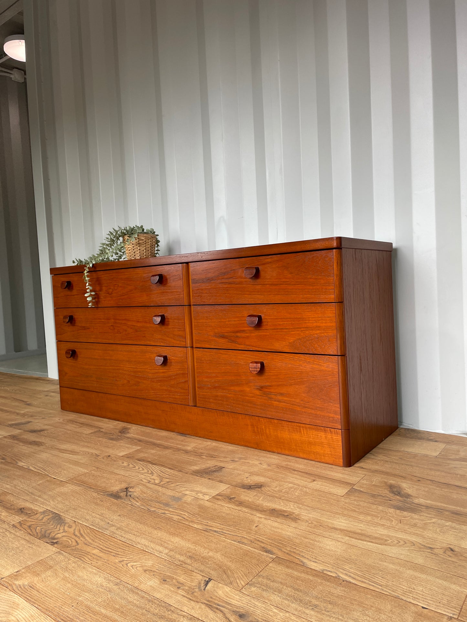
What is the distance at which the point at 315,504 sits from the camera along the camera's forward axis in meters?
1.18

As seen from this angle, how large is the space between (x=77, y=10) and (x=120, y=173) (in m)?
1.04

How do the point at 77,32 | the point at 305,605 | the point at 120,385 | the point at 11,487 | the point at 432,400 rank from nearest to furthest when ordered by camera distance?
the point at 305,605 < the point at 11,487 < the point at 432,400 < the point at 120,385 < the point at 77,32

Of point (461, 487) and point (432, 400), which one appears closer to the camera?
point (461, 487)

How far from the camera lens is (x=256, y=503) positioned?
1203 millimetres

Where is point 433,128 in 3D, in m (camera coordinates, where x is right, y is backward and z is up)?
(0.69, -1.62, 0.63)

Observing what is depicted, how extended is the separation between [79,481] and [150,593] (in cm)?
62

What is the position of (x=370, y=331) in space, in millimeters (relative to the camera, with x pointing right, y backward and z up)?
(454, -1561, -69)

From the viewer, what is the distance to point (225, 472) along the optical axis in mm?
1414

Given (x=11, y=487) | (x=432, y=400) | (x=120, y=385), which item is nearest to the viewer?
(x=11, y=487)

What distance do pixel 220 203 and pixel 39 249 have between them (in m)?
1.45

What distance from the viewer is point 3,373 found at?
3.57m

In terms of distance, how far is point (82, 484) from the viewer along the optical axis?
1.39m

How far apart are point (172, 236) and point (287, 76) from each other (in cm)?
94

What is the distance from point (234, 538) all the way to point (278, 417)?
0.54 metres

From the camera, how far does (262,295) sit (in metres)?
1.55

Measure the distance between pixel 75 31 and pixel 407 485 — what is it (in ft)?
9.86

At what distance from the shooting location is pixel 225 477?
138 centimetres

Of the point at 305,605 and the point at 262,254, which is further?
the point at 262,254

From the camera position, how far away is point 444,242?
1.63 metres

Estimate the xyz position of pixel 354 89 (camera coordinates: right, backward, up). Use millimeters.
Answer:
(456, -1783, 838)

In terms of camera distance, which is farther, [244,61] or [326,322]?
[244,61]

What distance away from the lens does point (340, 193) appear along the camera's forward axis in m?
1.86
